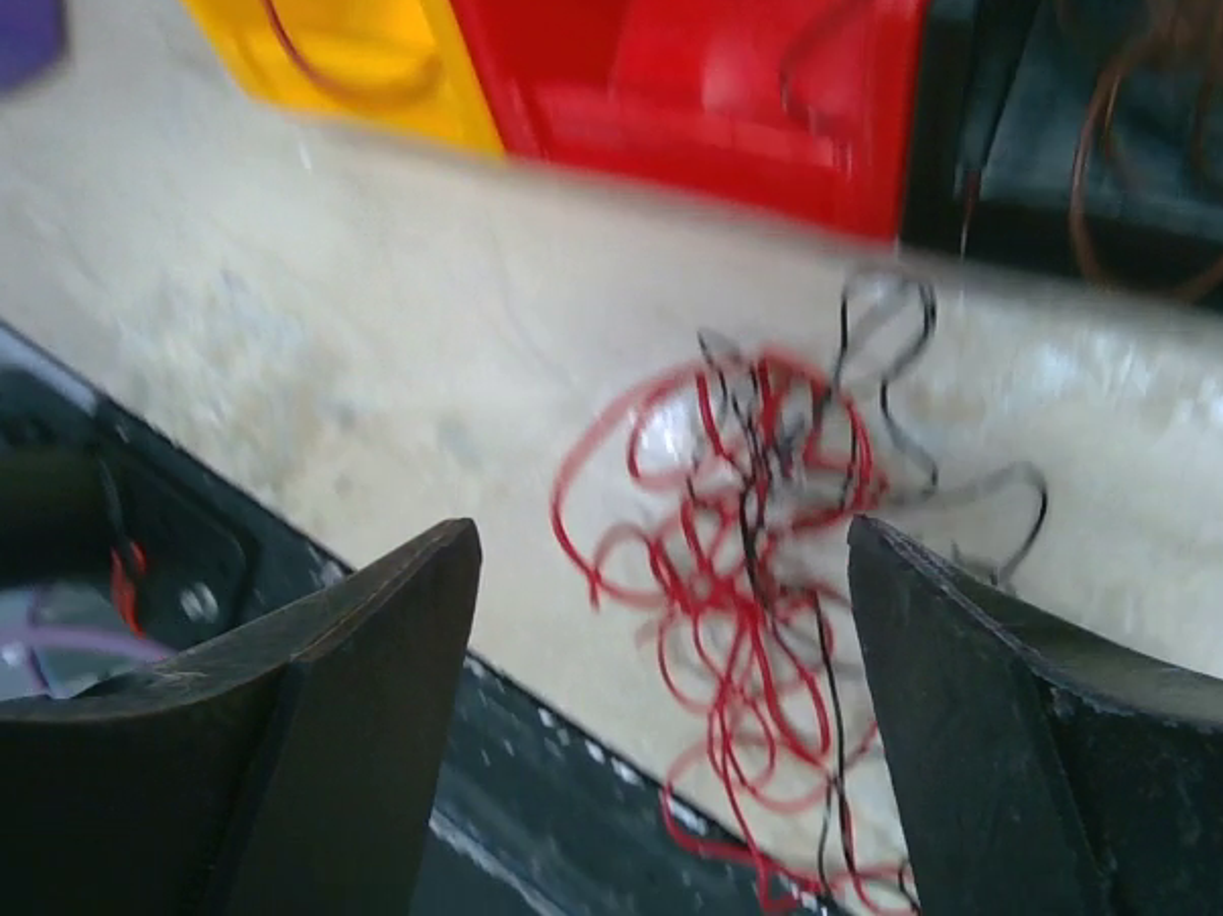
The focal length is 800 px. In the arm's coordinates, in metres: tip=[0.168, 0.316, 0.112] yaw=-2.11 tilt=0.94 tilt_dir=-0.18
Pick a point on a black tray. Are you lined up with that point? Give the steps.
Black tray: pixel (1004, 88)
Where the gripper would land if it went straight down: (811, 495)
Error right in the picture ≈ 0.058 m
Error up in the picture ≈ 0.090 m
Picture right, in the arm's axes = (cos(yaw), sin(yaw)) = (cos(-2.11), sin(-2.11)) = (-0.513, -0.858)
Picture up, in the arm's axes = (-sin(yaw), cos(yaw)) = (0.858, -0.513)
Move = error right × picture right + error up × picture up = 0.058 × (-0.513, -0.858) + 0.090 × (0.858, -0.513) = (0.047, -0.096) m
Target = tip + move = (0.168, 0.316) + (0.047, -0.096) = (0.215, 0.220) m
Distance to move = √(0.047² + (-0.096)²) = 0.107 m
Lined up (within 0.02 m)? 0.107 ≥ 0.02, so no
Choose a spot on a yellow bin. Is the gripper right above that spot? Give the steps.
Yellow bin: pixel (287, 27)
Where the gripper would land if it went straight down: (811, 495)
Error right in the picture ≈ -0.164 m
Error up in the picture ≈ 0.155 m
Picture right, in the arm's axes = (cos(yaw), sin(yaw)) = (cos(-2.11), sin(-2.11)) = (-0.513, -0.858)
Picture up, in the arm's axes = (-sin(yaw), cos(yaw)) = (0.858, -0.513)
Move = error right × picture right + error up × picture up = -0.164 × (-0.513, -0.858) + 0.155 × (0.858, -0.513) = (0.217, 0.061) m
Target = tip + move = (0.168, 0.316) + (0.217, 0.061) = (0.385, 0.377) m
Distance to move = √(0.217² + 0.061²) = 0.225 m
Lined up (within 0.02 m)? 0.225 ≥ 0.02, so no
